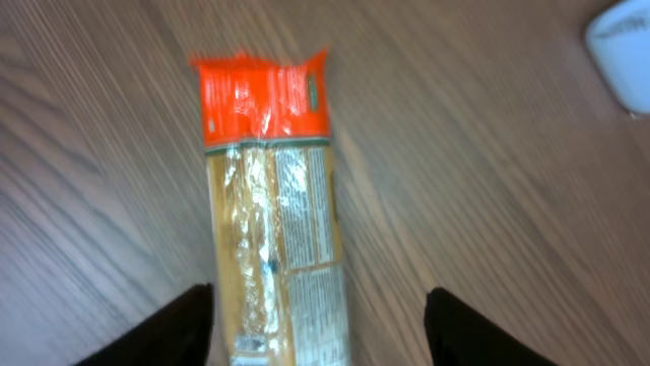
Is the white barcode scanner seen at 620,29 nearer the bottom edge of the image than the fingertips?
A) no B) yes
A) no

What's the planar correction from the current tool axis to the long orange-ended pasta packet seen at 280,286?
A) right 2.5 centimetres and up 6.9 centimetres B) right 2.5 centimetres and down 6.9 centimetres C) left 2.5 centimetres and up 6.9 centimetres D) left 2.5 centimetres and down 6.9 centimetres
D) left 2.5 centimetres and down 6.9 centimetres

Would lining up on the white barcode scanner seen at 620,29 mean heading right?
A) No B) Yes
B) Yes

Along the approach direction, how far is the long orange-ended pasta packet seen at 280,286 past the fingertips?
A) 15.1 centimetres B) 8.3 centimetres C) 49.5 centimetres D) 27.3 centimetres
B) 8.3 centimetres

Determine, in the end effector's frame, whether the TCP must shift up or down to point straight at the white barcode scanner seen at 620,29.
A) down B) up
B) up

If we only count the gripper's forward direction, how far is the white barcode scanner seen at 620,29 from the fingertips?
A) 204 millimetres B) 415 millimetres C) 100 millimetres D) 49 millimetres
A) 204 millimetres

